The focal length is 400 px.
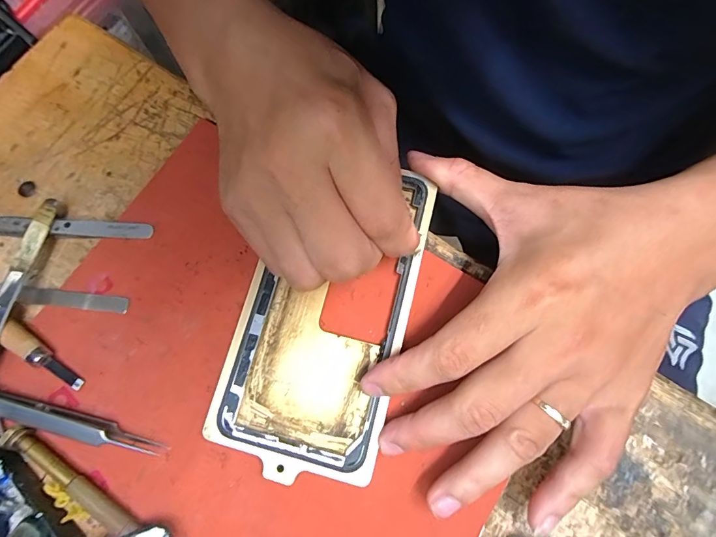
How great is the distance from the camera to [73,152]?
0.26 metres

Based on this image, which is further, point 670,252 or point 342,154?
point 670,252

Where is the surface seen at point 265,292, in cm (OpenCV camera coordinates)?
(-4.9, 1.3, 21.3)

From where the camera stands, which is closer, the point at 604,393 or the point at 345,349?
the point at 604,393

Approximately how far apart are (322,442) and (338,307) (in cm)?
6.7

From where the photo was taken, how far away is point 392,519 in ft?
0.61

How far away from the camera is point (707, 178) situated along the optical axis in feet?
0.61

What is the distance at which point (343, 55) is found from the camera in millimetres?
176

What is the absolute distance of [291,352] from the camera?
0.685 feet

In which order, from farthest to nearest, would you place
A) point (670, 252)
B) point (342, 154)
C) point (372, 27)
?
point (372, 27) → point (670, 252) → point (342, 154)

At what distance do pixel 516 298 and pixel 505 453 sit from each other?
6.5 cm

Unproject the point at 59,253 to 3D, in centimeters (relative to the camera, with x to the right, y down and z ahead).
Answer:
(-18.0, -0.9, 24.0)

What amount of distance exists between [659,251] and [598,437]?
0.09m

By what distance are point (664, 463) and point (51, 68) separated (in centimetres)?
43.6

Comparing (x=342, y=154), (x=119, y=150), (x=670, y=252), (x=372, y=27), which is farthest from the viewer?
(x=372, y=27)

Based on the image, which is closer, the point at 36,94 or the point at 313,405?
the point at 313,405

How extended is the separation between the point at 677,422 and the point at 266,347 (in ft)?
0.68

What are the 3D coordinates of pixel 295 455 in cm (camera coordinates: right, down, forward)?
(-3.0, 9.0, 19.1)

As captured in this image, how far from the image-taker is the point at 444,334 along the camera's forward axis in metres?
0.17

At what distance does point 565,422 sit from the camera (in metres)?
0.17

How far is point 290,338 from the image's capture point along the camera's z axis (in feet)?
0.69

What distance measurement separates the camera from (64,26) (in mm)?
288

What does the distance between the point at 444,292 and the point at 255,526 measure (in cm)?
14.7
